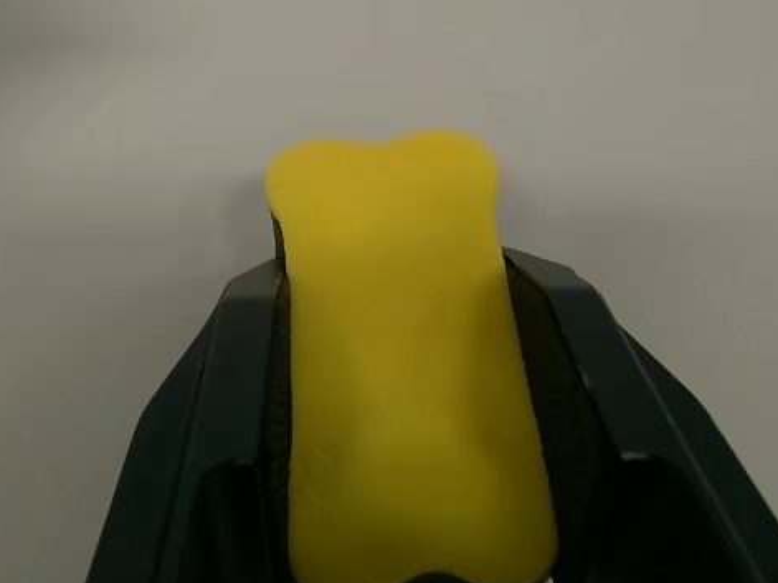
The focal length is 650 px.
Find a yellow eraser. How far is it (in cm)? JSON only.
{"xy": [403, 387], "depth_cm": 8.2}
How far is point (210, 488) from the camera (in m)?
0.060
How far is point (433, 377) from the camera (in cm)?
8.3
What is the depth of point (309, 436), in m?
0.078
